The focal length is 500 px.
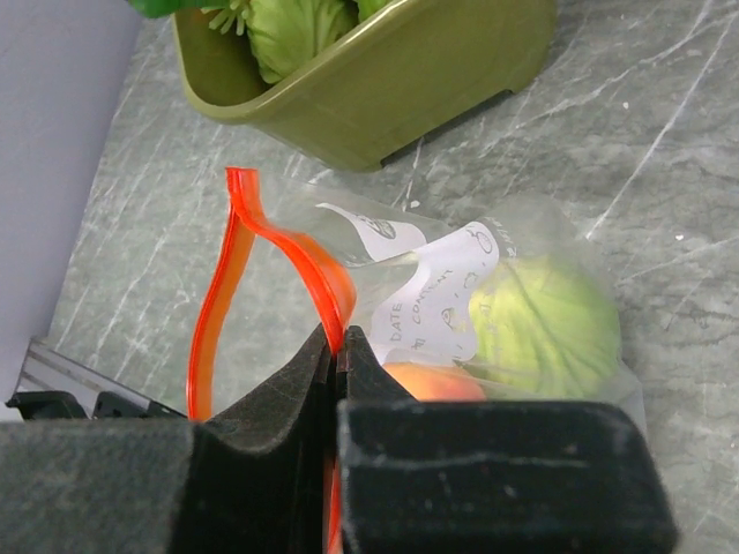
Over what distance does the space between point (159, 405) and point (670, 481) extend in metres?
0.48

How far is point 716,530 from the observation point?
0.987ft

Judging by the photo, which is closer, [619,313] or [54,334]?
[619,313]

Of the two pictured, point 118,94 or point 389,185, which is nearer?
point 389,185

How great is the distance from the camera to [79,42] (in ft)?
2.22

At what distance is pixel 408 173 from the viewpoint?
0.45 meters

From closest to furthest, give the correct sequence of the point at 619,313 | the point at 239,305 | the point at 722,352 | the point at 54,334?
1. the point at 722,352
2. the point at 619,313
3. the point at 239,305
4. the point at 54,334

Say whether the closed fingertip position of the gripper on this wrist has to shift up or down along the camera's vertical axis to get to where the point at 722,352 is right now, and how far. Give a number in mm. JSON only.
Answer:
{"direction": "down", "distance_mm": 30}

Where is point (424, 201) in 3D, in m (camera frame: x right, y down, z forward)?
(0.048, -0.066, 0.440)

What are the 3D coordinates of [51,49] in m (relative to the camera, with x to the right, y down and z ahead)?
(-0.424, -0.304, 0.650)

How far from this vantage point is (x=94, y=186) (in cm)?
70.3

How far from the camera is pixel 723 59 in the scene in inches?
13.73

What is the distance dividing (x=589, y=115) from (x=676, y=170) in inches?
2.97

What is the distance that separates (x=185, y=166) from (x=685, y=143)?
1.701 feet

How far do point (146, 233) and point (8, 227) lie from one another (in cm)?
19.5

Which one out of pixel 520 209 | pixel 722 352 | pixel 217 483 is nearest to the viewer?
pixel 217 483

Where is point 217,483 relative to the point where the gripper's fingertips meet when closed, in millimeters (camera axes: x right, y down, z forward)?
(-2, -2, -112)

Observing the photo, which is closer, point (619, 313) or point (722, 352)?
point (722, 352)

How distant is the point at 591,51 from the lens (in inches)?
15.54

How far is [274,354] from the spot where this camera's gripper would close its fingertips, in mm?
353

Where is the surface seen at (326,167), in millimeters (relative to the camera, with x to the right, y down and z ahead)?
(-44, -109, 501)

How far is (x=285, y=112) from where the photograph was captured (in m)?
0.34

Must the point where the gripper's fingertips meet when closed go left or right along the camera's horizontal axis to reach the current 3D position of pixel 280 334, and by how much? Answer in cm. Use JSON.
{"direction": "left", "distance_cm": 7.9}

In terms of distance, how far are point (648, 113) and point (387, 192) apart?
0.21 meters

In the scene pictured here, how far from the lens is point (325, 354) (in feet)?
0.40

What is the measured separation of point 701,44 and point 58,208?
2.470 ft

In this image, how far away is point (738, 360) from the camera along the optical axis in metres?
0.31
